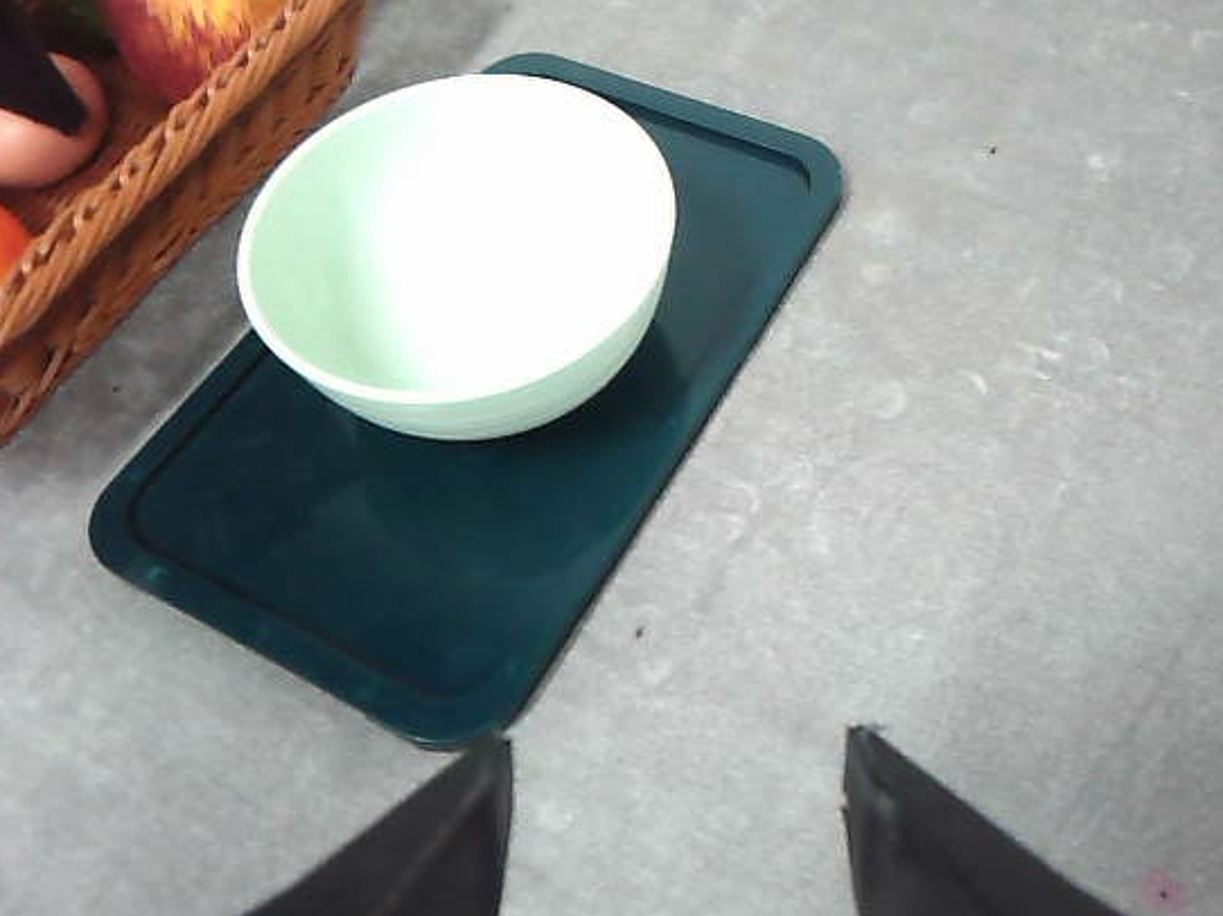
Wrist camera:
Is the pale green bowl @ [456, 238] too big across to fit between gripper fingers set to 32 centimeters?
No.

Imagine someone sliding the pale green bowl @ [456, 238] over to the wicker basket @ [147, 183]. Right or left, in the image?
Left.

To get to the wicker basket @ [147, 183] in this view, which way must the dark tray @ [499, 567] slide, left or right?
Left.

